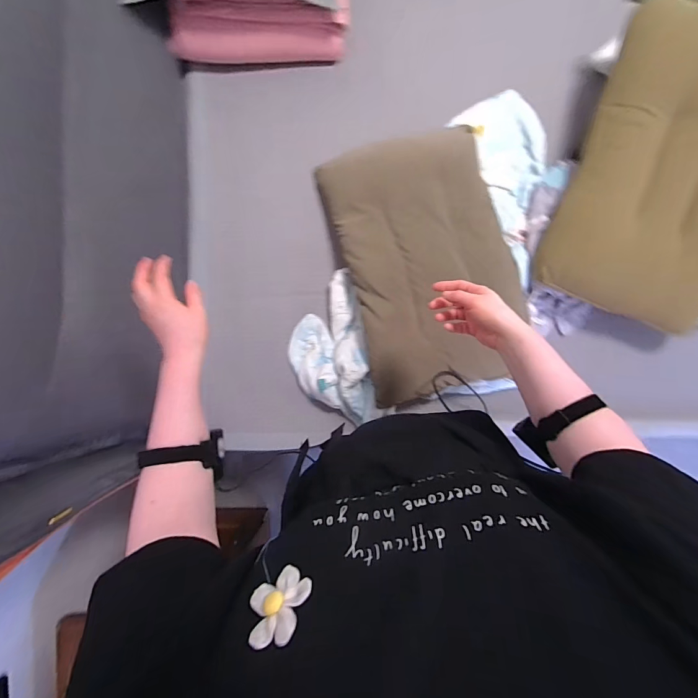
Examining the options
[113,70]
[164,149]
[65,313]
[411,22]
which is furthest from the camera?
[411,22]

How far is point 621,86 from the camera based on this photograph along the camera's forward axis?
78.0 centimetres

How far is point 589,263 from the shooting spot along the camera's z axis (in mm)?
925

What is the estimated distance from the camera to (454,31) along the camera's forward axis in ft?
3.812

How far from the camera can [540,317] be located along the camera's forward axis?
968mm

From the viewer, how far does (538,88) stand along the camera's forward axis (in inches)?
44.51

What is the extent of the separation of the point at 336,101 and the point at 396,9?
1.246ft

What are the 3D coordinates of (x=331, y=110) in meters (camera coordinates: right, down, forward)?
(-0.052, -0.727, 1.114)

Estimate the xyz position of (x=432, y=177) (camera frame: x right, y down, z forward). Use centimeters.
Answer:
(20.0, -41.2, 87.6)

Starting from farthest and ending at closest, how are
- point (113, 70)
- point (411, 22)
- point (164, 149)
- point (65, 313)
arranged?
point (411, 22)
point (164, 149)
point (113, 70)
point (65, 313)

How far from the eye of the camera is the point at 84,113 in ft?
2.569

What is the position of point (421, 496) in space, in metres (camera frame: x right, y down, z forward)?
(0.059, 0.120, 0.296)

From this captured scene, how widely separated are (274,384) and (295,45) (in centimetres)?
90.0

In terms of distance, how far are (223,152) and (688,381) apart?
52.81 inches

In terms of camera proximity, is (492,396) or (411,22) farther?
(411,22)

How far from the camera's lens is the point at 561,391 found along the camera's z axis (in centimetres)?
45.3

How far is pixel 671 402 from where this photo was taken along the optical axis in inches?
38.54

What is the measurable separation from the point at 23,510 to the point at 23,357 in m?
0.272

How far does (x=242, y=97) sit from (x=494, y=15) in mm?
823

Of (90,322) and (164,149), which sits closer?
(90,322)

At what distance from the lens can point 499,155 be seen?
999 mm

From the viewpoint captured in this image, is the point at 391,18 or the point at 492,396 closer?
the point at 492,396

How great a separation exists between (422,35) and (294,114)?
0.570 m
